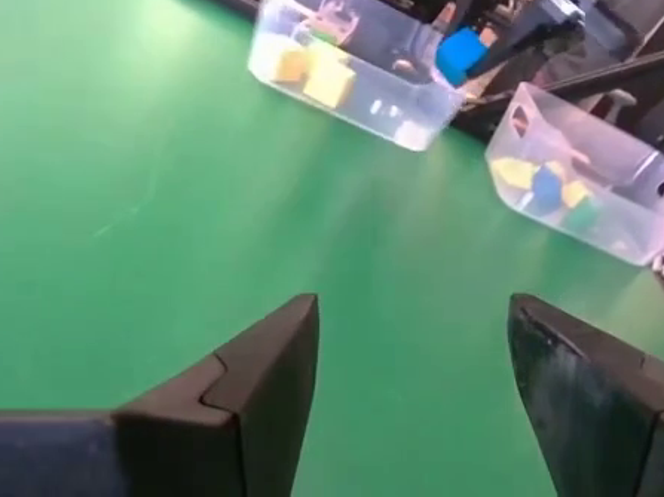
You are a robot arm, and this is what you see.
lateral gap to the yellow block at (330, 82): left 5 cm
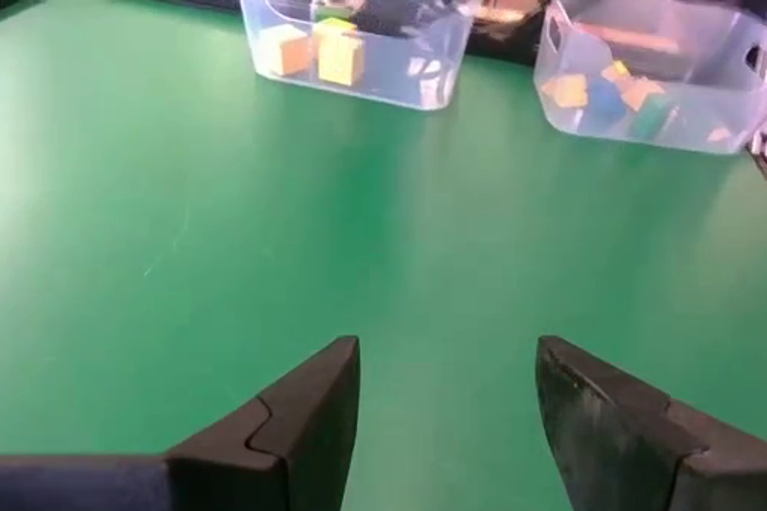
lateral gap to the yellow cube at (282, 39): left 11 cm
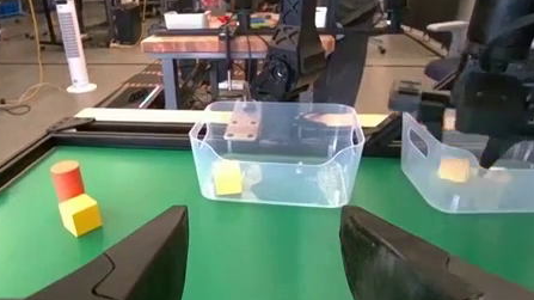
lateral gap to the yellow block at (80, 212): left 17 cm
